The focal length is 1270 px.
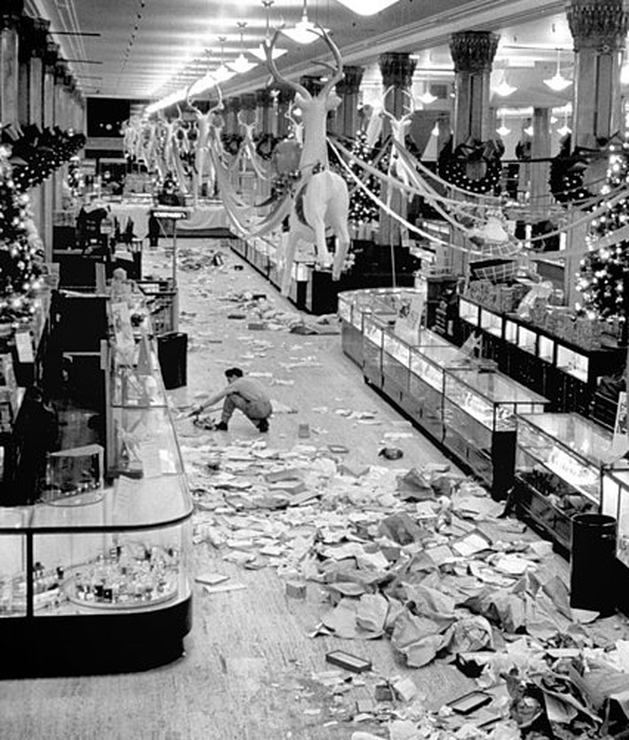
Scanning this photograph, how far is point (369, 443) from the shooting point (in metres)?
14.4

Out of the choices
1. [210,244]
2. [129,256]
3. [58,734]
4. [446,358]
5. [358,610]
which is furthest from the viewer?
[210,244]

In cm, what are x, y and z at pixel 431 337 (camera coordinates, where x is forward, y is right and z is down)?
(1696, 157, -44)

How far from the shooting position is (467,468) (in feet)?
43.1

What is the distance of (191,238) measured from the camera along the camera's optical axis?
43656mm

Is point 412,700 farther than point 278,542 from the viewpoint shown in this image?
No

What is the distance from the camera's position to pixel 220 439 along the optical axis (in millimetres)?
14329

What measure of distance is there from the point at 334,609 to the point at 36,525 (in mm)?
2394

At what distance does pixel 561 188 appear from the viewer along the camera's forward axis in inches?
633

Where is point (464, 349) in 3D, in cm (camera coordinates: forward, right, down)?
(1579, 186, -26)

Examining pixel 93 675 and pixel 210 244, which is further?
pixel 210 244

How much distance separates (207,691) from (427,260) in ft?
59.3

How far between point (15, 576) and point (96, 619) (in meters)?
0.59

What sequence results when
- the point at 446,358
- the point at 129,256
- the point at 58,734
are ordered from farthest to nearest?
the point at 129,256 > the point at 446,358 > the point at 58,734

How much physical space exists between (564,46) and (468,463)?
544 inches

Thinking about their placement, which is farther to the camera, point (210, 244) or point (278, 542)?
point (210, 244)

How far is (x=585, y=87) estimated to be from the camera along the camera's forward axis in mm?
16073

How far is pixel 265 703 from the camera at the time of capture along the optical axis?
773 centimetres

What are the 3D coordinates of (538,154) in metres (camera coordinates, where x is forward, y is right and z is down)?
(38.71, 6.84, -6.59)

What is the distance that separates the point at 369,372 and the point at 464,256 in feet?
17.9

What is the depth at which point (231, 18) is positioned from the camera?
21683 millimetres

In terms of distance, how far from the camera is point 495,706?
7.69m

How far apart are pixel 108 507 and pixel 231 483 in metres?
4.04
